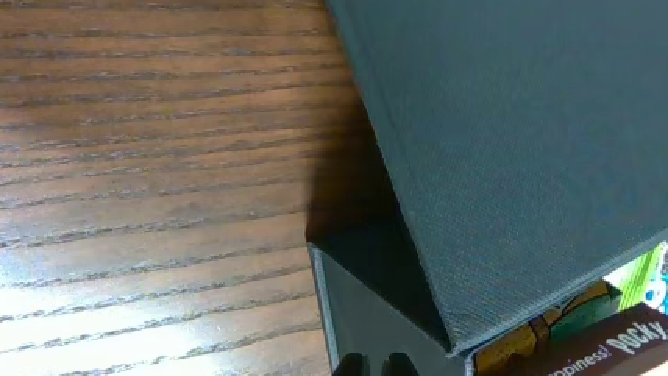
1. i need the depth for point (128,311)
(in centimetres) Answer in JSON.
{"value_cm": 16.0}
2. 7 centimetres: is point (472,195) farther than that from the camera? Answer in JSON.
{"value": true}
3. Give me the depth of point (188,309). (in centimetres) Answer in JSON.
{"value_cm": 16.9}
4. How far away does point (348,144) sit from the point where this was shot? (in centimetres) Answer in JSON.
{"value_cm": 18.0}
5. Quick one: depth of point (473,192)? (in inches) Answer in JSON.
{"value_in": 4.7}
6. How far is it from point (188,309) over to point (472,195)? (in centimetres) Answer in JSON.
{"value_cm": 10.2}
